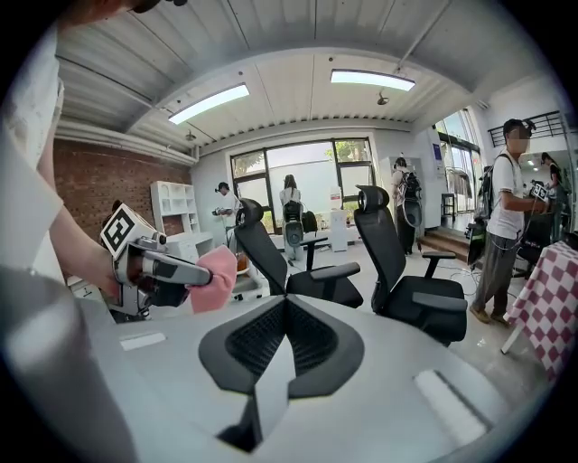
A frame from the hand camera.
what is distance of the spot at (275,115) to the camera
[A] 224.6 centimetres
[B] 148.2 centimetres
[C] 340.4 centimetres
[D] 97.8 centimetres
A
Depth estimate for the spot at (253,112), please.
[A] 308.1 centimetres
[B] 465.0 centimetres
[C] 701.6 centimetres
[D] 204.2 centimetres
D
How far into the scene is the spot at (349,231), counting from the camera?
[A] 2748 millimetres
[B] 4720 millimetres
A
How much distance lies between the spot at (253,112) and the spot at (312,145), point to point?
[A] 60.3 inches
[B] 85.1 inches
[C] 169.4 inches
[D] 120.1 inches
A
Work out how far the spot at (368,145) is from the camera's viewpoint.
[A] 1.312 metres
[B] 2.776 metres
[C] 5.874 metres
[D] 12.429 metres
B
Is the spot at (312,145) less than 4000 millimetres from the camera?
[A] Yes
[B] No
A
